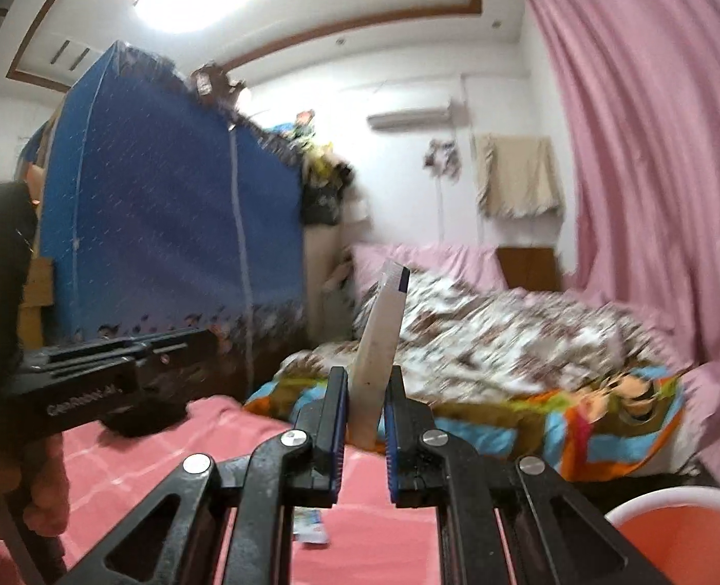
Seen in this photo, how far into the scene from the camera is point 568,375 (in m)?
0.719

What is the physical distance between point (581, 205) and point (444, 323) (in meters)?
1.191

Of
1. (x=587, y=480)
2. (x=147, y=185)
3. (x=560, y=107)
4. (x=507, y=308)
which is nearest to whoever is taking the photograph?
(x=587, y=480)

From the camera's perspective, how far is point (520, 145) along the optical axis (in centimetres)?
226.6

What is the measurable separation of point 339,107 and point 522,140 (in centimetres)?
181.7

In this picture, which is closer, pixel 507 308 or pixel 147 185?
pixel 147 185

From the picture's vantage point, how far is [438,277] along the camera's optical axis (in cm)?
141.8

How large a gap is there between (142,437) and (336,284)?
212.7 centimetres

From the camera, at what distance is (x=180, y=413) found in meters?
0.404

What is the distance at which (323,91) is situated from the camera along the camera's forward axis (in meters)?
2.898

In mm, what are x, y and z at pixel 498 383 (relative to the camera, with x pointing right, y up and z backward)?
(349, -230, -718)

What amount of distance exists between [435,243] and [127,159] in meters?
2.342

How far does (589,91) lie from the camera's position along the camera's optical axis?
1.012 m

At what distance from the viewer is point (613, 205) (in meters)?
1.116

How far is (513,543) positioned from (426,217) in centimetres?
274.6

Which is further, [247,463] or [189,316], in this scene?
[189,316]

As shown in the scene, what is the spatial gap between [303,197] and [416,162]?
46.28 inches

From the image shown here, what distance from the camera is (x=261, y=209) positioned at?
1.567 metres

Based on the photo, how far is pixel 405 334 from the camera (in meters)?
1.254

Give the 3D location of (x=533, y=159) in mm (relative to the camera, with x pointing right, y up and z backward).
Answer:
(1472, 1140, -2223)

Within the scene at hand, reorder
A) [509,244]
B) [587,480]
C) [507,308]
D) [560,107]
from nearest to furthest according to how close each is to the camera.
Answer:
[587,480]
[507,308]
[560,107]
[509,244]

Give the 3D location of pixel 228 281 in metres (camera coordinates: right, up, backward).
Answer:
(-0.564, 0.048, -1.270)

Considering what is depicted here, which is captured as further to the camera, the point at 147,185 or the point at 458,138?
the point at 458,138
